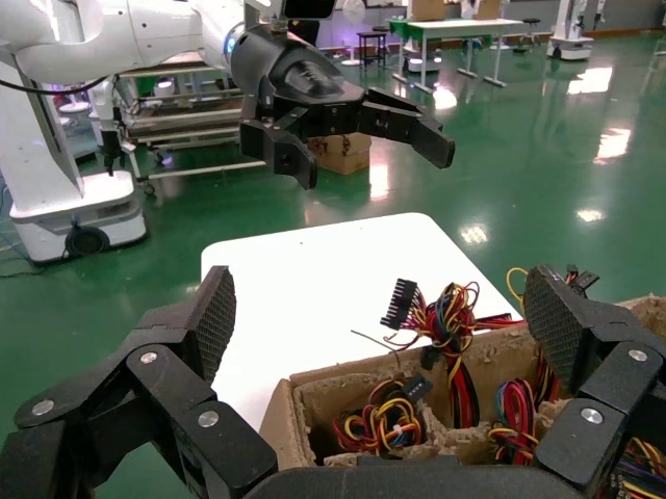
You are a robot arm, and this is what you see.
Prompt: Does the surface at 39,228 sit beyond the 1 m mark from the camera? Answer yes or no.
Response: Yes.

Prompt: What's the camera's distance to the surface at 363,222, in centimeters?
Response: That's 117.0 cm.

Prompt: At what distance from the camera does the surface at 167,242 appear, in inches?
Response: 99.5 in or so.

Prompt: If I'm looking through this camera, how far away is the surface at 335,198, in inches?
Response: Its depth is about 115.9 in.

